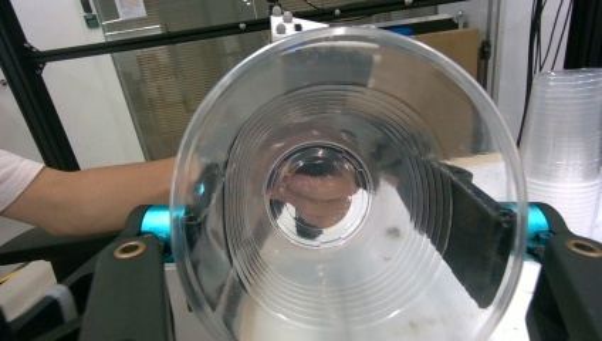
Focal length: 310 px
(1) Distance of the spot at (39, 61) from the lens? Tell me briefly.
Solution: Depth: 1.04 m.
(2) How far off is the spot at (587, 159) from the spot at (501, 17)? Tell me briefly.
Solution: About 2.04 m, straight-line.
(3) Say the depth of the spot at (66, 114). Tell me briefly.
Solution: About 2.46 m.
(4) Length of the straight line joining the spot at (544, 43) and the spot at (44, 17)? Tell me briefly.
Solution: ~3.00 m
